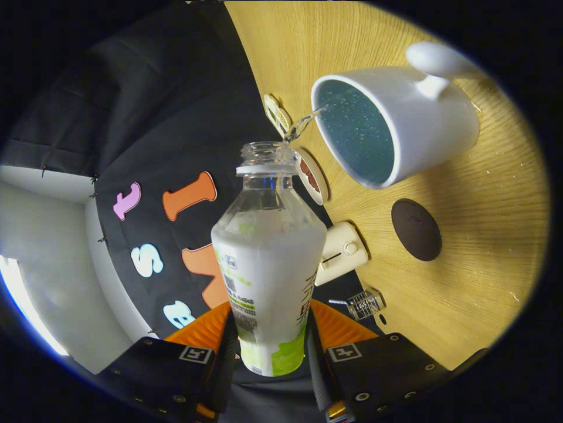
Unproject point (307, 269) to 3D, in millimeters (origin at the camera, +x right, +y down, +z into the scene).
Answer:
(12, 31, 87)

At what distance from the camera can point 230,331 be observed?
9.6 cm

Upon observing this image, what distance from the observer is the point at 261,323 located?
0.297 ft

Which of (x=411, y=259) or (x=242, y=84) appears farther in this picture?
(x=242, y=84)

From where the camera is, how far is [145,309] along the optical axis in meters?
0.833

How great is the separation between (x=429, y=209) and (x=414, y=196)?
30 millimetres

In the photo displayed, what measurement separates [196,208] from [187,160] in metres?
0.284

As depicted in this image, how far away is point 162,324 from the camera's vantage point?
2.643ft

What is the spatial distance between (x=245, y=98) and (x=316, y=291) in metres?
1.095

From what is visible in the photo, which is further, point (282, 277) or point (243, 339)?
point (243, 339)

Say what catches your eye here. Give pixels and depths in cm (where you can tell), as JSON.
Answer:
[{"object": "bottle", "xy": [269, 258], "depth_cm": 7.6}, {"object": "cup", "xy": [407, 126]}, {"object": "coaster", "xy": [416, 229], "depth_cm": 23.8}]

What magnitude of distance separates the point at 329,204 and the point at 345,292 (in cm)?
43.8

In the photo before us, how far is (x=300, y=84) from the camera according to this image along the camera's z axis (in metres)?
0.314

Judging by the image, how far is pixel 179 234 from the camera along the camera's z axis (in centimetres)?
79.6

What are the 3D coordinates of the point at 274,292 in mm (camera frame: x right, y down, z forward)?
(-3, 43, 83)

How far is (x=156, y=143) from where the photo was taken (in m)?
0.875

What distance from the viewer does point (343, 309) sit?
689mm

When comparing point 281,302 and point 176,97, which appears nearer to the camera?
point 281,302
